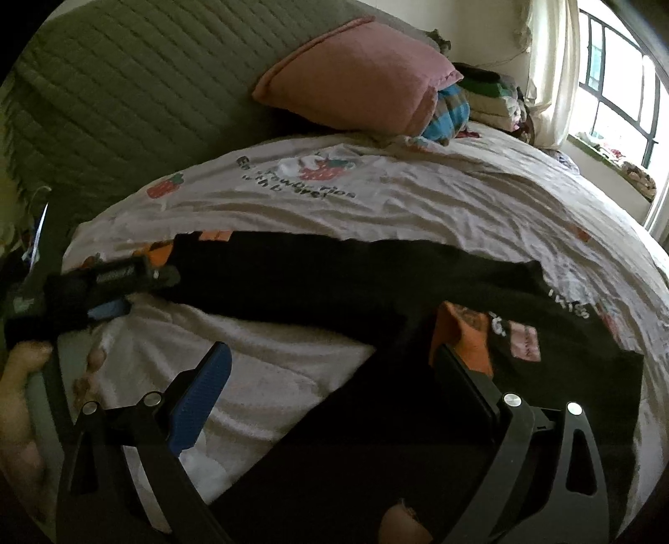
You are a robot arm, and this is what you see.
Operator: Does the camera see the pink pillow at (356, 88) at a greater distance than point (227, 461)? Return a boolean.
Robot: true
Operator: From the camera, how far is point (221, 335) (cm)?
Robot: 19.7cm
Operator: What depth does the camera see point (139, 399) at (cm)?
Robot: 14.2cm
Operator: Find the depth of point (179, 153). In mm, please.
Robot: 460mm
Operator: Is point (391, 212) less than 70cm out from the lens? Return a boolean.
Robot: true
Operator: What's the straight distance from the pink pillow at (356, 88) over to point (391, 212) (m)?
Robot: 0.379m
